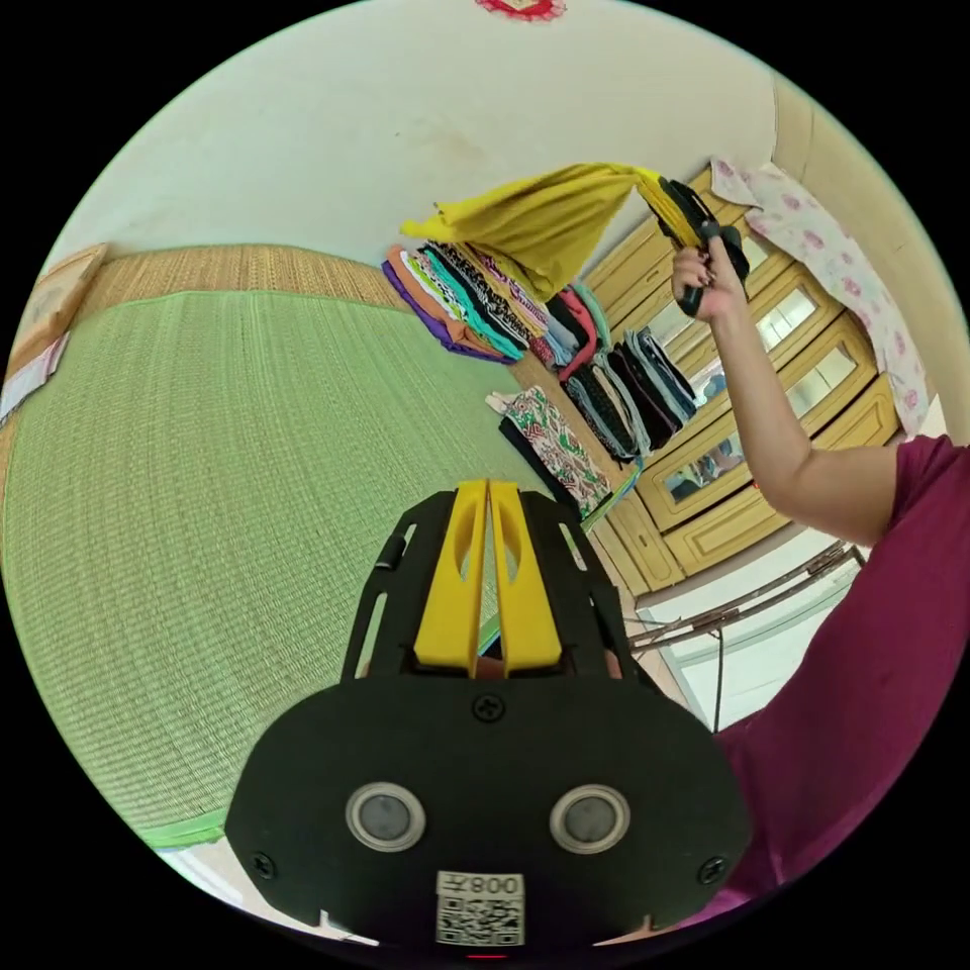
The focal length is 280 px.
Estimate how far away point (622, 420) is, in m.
1.237
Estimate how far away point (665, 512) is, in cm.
173.9
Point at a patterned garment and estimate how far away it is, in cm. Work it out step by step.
Location: (541, 422)
Edge pixels: (519, 395), (599, 505)
Apparent size = √((599 − 519)² + (505 − 395)²) = 136 px
True size ≈ 42.2 cm
Depth = focal length × true size / apparent size = 280 × 42.2 / 136 = 86.9 cm
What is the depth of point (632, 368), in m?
1.195
